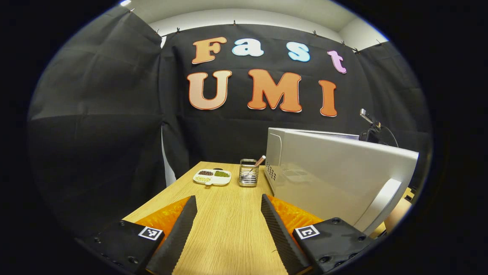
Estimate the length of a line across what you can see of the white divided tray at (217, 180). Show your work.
Actual size ≈ 16.7 cm
Opposite edges: (193, 177), (231, 177)
Apparent size = 231 − 193 = 38 px
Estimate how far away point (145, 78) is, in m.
0.736
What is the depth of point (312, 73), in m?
0.725
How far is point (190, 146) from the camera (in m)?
0.979
